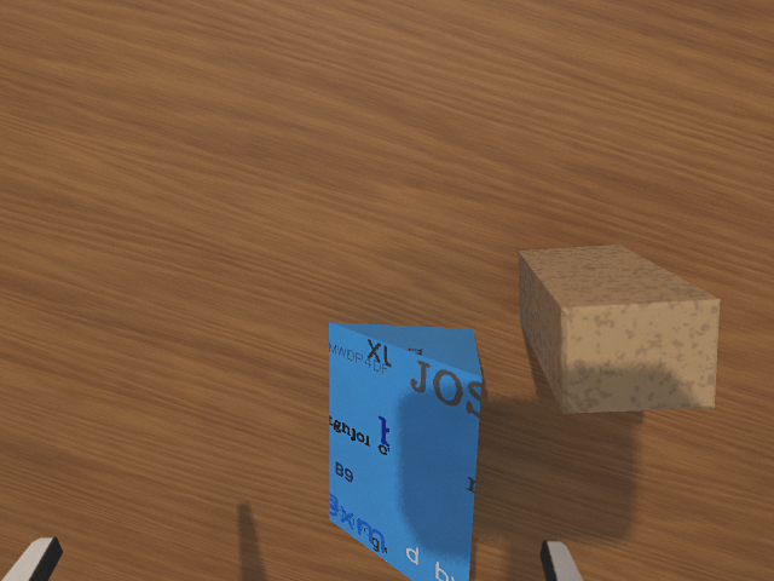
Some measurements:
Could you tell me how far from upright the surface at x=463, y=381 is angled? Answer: 49 degrees.
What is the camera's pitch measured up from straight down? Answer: 15 degrees.
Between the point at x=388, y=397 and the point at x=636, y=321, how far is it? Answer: 7.5 centimetres.
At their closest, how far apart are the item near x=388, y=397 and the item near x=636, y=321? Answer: 1.4 centimetres.
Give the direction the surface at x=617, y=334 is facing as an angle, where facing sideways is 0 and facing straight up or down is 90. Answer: 90 degrees.
